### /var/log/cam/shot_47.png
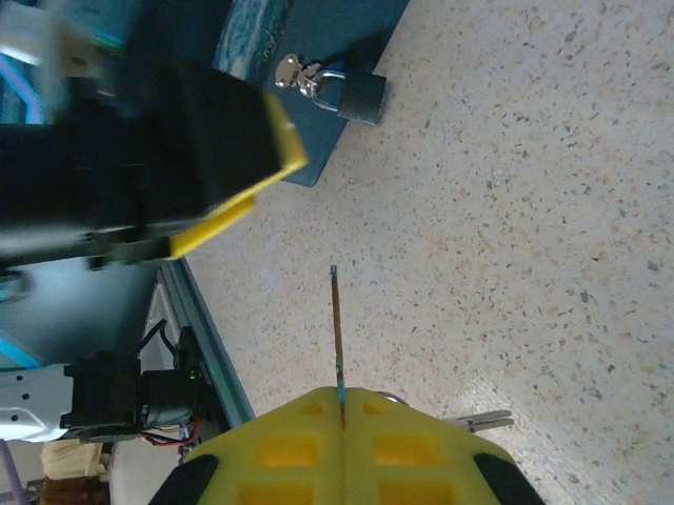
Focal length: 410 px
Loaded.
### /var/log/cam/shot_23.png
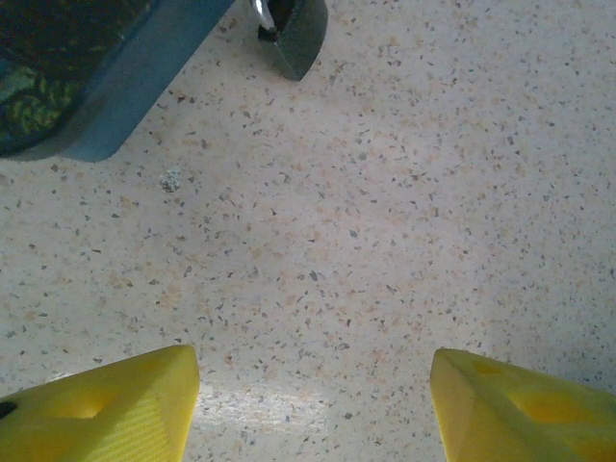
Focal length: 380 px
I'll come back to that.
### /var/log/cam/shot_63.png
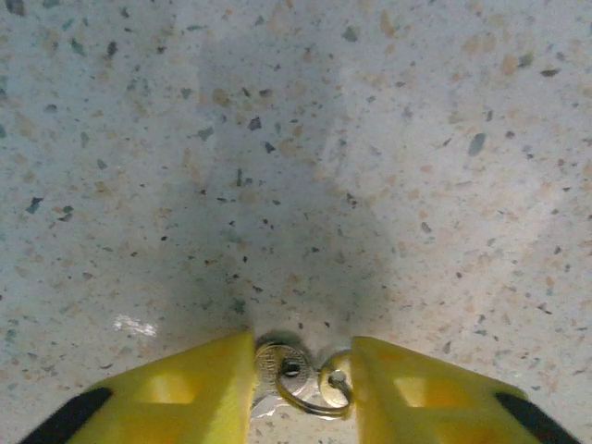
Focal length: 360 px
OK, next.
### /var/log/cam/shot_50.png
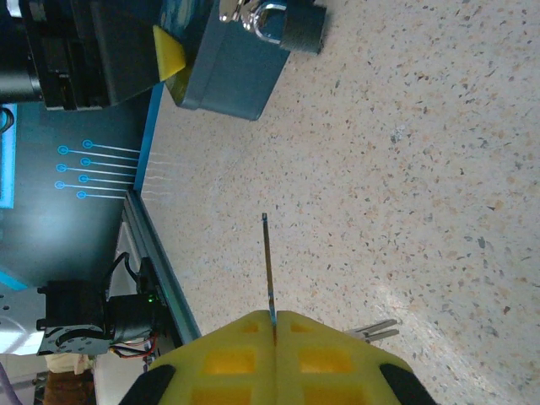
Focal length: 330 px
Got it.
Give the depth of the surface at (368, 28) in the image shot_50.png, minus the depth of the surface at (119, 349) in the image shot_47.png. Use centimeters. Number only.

-58.6

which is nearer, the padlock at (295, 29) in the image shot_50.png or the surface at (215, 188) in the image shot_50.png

padlock at (295, 29) in the image shot_50.png

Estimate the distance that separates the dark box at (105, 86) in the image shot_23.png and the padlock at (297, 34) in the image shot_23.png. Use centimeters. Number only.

7.9

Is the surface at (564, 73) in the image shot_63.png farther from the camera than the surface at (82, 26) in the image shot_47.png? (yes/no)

no

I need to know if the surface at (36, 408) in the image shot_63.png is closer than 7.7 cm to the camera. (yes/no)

no

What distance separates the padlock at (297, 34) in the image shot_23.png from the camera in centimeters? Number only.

13.3

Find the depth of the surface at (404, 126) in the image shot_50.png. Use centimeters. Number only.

18.3

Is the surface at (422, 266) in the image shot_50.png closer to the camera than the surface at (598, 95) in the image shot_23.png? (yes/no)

yes

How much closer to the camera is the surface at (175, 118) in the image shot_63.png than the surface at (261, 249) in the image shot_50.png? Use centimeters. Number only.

21.2

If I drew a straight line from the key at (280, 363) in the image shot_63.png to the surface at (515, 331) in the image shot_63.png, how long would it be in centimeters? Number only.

6.7

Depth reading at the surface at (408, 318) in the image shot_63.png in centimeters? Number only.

9.7

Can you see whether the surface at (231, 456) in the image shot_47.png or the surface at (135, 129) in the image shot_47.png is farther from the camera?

surface at (135, 129) in the image shot_47.png

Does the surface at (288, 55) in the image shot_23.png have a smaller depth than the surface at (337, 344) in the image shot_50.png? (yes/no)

no

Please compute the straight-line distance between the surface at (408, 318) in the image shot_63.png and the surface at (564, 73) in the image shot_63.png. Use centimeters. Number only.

6.9

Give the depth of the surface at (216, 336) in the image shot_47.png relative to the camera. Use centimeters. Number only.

49.2

